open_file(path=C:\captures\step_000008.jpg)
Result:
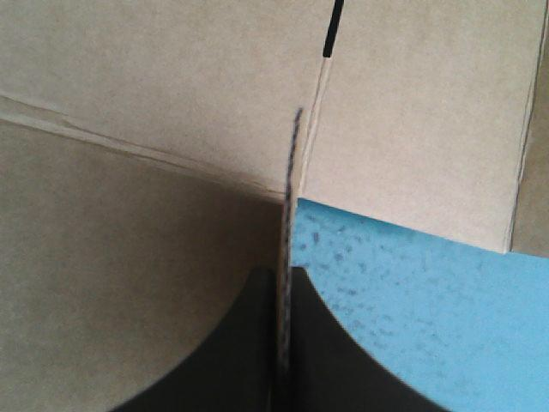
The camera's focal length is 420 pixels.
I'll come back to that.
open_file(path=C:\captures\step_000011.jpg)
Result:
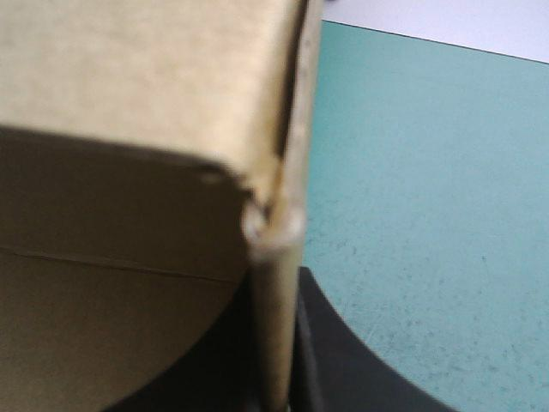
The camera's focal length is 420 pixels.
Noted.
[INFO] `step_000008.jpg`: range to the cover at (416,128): 23.5 cm.
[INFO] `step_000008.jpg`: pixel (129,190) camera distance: 18.4 cm.
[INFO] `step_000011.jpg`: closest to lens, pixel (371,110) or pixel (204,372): Pixel (204,372).
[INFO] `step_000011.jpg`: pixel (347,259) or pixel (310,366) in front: Pixel (310,366).
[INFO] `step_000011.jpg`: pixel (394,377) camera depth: 7.0 cm.
